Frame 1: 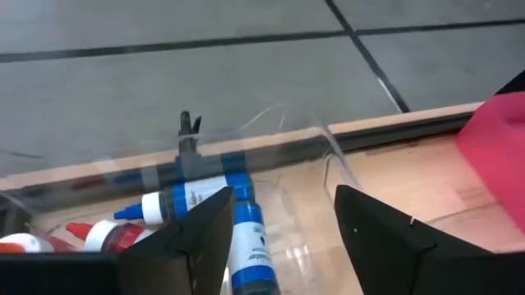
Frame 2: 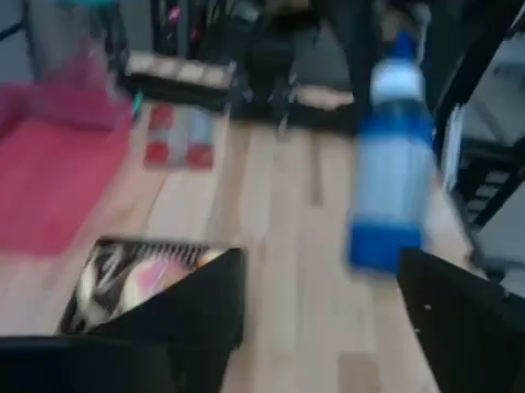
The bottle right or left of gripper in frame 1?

Left.

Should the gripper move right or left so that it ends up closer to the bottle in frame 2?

Right.

